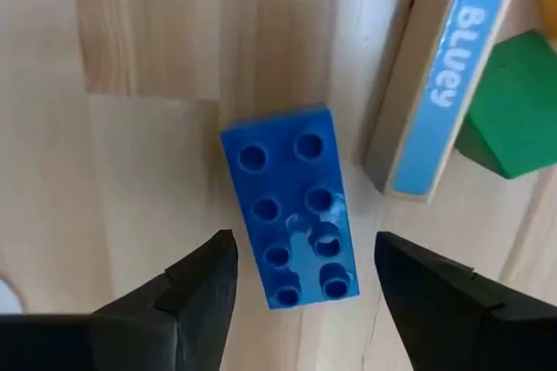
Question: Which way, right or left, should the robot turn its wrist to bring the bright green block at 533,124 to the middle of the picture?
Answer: right

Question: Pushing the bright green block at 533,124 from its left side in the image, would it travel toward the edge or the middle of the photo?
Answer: the edge

